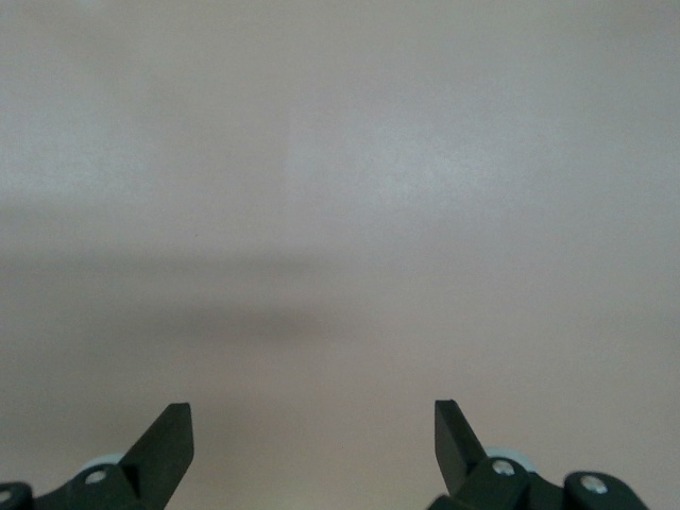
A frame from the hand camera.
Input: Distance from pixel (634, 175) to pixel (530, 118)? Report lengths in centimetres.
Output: 16.8
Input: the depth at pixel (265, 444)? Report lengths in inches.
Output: 25.0
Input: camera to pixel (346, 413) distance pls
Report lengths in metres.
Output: 0.625
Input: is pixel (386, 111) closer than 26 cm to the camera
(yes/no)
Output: No
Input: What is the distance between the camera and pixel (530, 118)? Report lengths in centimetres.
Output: 56.3
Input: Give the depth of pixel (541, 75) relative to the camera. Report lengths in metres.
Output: 0.556
